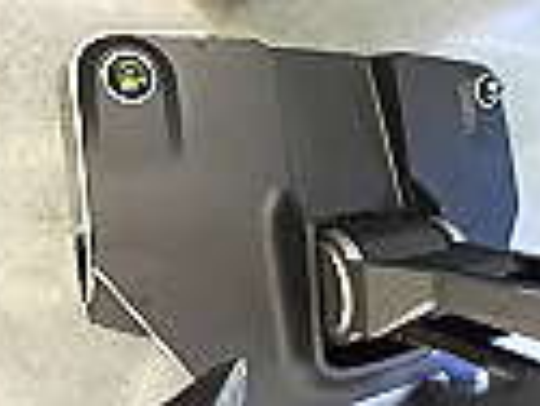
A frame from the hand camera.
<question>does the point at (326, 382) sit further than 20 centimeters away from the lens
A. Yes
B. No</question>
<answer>A</answer>
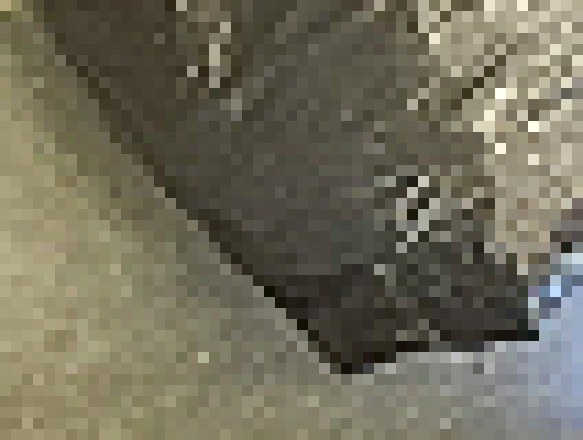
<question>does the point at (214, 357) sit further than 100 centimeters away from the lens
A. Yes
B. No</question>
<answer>B</answer>
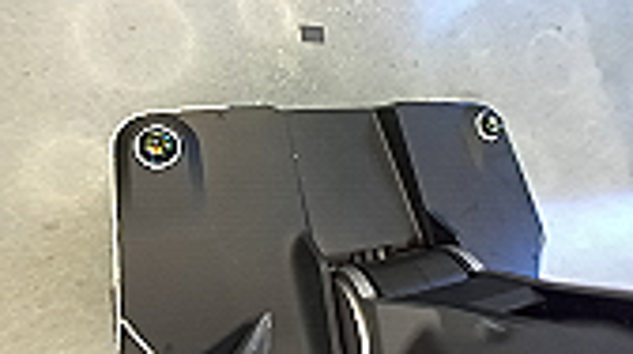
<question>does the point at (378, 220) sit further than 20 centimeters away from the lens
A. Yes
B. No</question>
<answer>A</answer>
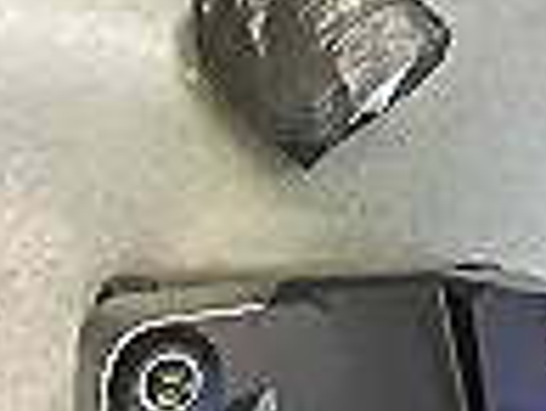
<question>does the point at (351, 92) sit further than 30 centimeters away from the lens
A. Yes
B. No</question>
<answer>A</answer>
